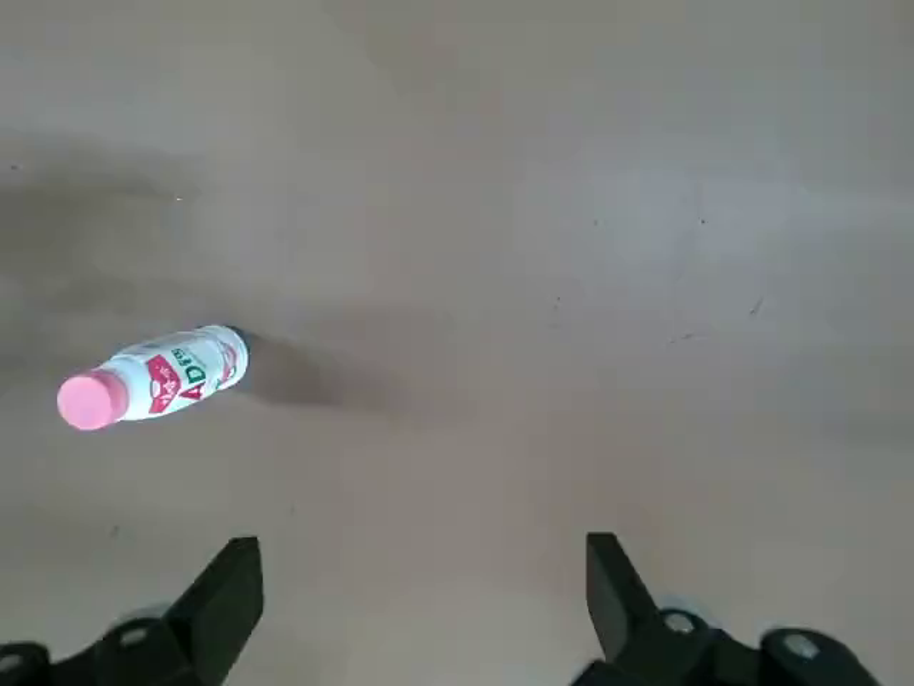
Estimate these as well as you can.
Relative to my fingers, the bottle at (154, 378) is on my left.
